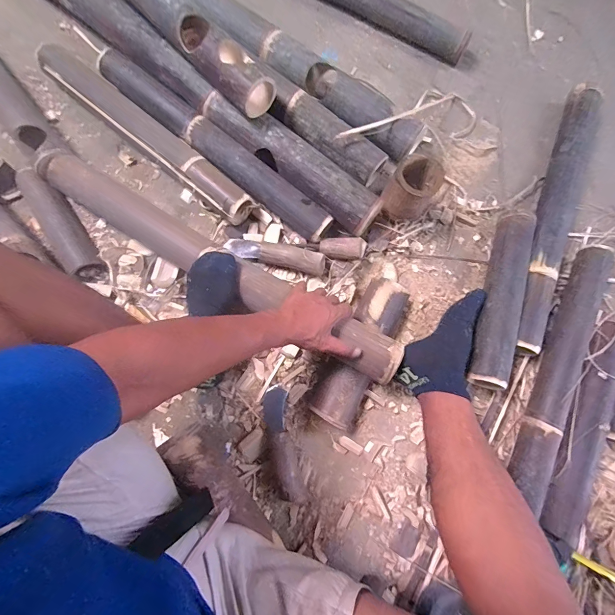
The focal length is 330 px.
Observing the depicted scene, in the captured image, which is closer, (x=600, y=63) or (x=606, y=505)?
(x=606, y=505)

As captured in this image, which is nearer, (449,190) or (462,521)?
(462,521)

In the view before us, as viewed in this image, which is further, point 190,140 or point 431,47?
point 431,47

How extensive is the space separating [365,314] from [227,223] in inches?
13.09

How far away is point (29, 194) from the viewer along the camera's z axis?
65.3cm

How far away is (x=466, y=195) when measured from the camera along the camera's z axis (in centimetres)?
69.9

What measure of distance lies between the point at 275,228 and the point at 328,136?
20.5cm

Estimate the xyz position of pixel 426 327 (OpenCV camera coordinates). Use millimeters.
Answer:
(237, 40, 653)

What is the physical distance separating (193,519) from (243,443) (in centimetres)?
19.8

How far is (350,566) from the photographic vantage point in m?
0.567

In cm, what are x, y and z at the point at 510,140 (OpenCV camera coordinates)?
(45.4, -37.5, 73.6)

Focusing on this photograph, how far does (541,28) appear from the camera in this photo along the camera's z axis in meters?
0.797

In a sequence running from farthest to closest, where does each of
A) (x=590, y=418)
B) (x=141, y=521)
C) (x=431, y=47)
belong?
(x=431, y=47) > (x=590, y=418) > (x=141, y=521)

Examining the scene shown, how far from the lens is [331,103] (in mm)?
675

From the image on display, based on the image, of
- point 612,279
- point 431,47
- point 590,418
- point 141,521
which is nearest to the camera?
point 141,521

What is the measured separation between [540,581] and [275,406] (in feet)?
1.346

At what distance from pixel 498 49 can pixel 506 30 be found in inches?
2.49

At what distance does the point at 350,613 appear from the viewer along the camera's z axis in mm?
343

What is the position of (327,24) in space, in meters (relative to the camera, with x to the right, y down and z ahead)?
(0.047, -0.675, 0.782)

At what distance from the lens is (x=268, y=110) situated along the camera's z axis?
640 millimetres

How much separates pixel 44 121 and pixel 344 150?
627 mm

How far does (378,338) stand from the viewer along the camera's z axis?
0.551 m

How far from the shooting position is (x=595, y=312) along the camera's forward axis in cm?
60.7
